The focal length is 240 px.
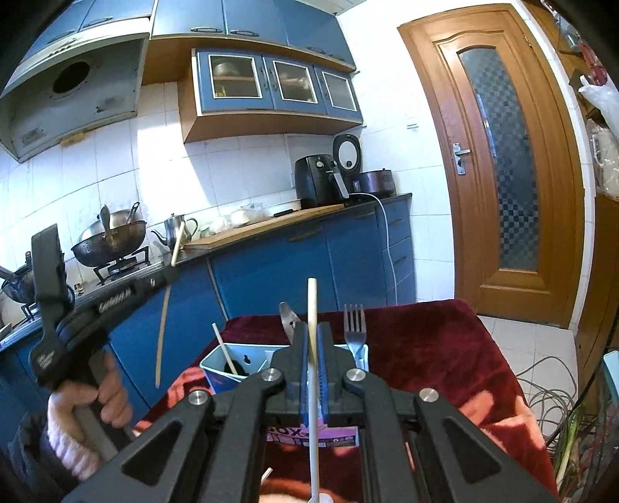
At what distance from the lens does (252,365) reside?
288 mm

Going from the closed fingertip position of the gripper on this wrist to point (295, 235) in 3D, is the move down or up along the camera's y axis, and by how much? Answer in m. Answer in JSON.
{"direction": "up", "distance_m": 0.155}

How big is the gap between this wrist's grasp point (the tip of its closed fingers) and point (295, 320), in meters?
0.135

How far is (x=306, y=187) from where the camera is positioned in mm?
1195

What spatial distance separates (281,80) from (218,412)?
1.345m

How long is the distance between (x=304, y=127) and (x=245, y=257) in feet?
3.332

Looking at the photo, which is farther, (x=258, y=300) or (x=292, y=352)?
(x=258, y=300)

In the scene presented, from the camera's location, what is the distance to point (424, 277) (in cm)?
148.4

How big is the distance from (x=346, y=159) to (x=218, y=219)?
0.920 m

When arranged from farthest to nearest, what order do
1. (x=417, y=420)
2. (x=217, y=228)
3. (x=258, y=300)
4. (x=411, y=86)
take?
(x=411, y=86)
(x=217, y=228)
(x=258, y=300)
(x=417, y=420)

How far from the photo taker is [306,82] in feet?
3.397

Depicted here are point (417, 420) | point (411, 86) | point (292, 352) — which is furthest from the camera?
point (411, 86)

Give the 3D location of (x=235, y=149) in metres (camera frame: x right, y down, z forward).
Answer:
(-0.415, -0.658, 1.150)

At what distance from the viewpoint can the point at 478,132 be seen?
86.5 centimetres

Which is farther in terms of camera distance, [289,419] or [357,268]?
[357,268]

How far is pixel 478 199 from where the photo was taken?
102.3 cm

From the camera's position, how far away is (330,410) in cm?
6.7

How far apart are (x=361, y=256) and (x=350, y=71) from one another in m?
1.315

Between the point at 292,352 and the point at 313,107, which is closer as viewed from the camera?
the point at 292,352

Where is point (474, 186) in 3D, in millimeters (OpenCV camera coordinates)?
(896, -448, 1010)

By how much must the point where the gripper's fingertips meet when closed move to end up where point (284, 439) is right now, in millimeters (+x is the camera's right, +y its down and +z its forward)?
(-32, 168, 99)

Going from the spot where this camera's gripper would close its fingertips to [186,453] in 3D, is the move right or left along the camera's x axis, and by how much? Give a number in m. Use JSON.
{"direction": "left", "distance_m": 0.033}

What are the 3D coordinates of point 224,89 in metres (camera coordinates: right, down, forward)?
(-0.376, -0.787, 0.770)

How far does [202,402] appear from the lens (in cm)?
6.0

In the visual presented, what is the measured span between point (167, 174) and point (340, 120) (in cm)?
104.2

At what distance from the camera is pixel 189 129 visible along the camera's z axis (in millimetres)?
841

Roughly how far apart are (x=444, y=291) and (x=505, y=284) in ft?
1.442
